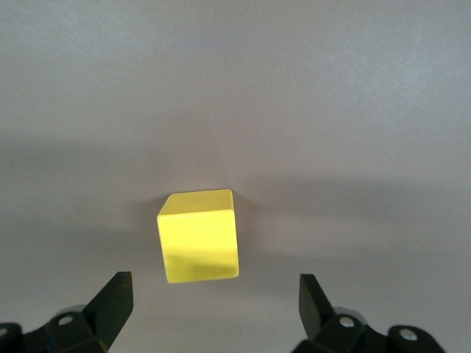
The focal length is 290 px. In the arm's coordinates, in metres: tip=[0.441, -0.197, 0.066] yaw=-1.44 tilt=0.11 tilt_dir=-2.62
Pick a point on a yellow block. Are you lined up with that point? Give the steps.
Yellow block: pixel (199, 234)
Going straight down, the gripper lands at: (218, 257)
Error right in the image ≈ -0.012 m
Error up in the image ≈ 0.016 m
Image right, in the arm's axes = (cos(yaw), sin(yaw)) = (cos(-1.44), sin(-1.44)) = (0.130, -0.991)
Image up, in the arm's axes = (-sin(yaw), cos(yaw)) = (0.991, 0.130)
Move = error right · image right + error up · image up = -0.012 · (0.130, -0.991) + 0.016 · (0.991, 0.130) = (0.014, 0.014) m
Target = tip + move = (0.441, -0.197) + (0.014, 0.014) = (0.455, -0.183) m
Length of the move = √(0.014² + 0.014²) = 0.01980 m
Lined up (within 0.02 m)? 0.01980 < 0.02, so yes
